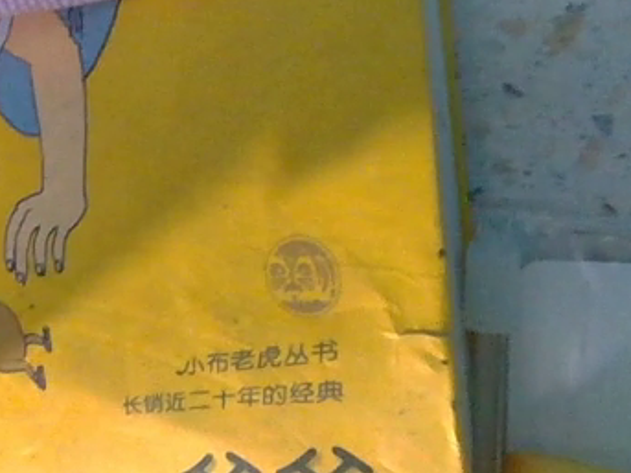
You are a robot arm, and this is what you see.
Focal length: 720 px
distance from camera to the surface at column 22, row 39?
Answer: Depth: 0.098 m.
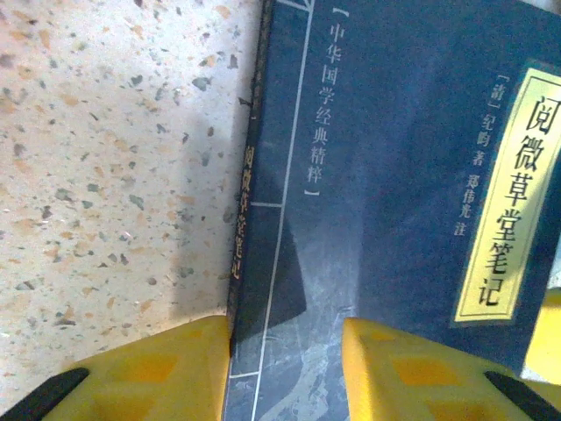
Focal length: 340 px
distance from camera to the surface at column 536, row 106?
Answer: Depth: 0.119 m.
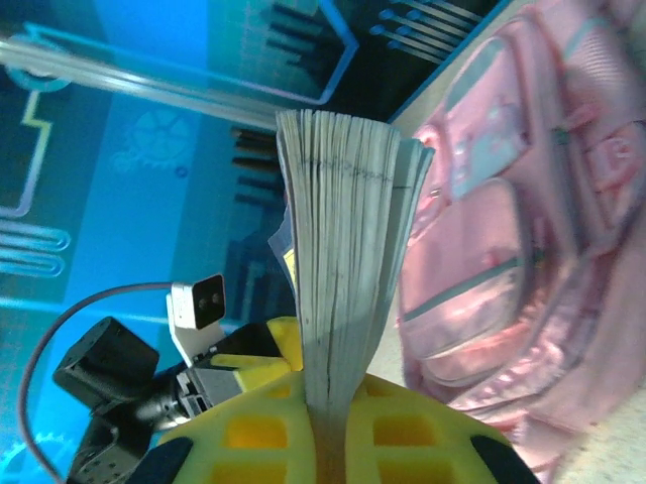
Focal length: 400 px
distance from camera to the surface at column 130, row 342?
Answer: Depth: 0.355 m.
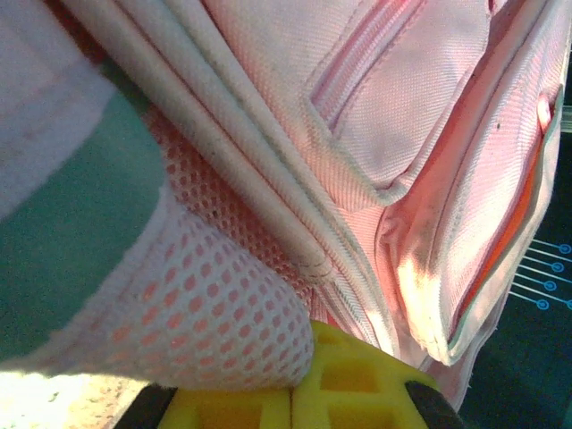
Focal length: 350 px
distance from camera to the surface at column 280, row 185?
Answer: Depth: 0.070 m.
